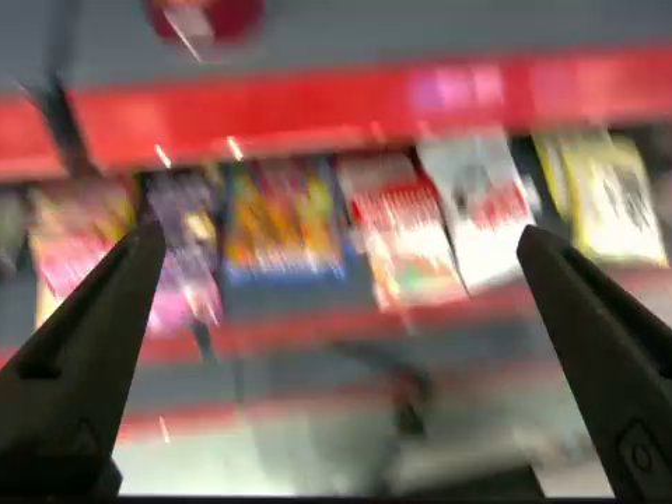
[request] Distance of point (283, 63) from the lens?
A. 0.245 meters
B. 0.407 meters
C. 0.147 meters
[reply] A
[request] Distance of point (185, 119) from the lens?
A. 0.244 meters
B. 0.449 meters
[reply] A
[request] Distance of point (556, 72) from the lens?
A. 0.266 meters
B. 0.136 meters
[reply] A
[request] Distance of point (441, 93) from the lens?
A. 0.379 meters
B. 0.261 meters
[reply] B
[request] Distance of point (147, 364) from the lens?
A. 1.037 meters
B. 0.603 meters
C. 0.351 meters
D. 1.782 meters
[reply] B
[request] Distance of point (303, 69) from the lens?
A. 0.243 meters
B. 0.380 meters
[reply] A
